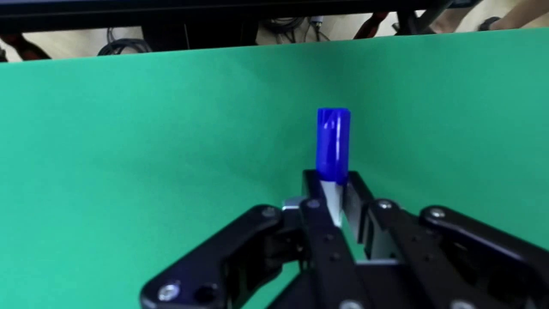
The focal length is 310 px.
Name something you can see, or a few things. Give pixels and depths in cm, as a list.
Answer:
- marker (333, 165): 16.0 cm

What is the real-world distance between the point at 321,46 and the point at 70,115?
0.234m

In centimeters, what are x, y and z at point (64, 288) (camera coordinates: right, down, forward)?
(-15.4, 9.6, 22.9)

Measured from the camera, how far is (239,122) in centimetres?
28.1

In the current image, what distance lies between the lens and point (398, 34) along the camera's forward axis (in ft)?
1.414

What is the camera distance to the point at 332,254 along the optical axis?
3.56 inches

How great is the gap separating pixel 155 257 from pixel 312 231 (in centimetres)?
18.3

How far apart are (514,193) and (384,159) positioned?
13.5 cm

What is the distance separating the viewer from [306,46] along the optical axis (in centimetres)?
31.0

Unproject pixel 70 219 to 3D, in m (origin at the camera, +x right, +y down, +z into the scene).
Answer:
(-0.157, 0.049, 0.241)

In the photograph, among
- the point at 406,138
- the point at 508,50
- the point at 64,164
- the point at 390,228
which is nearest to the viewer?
the point at 390,228

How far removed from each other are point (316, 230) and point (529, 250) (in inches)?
2.64

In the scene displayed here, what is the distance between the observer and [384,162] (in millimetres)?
292

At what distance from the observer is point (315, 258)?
8.9cm

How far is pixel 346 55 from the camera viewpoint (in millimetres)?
314

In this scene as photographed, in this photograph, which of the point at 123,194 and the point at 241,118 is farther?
the point at 241,118

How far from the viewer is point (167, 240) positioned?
247mm
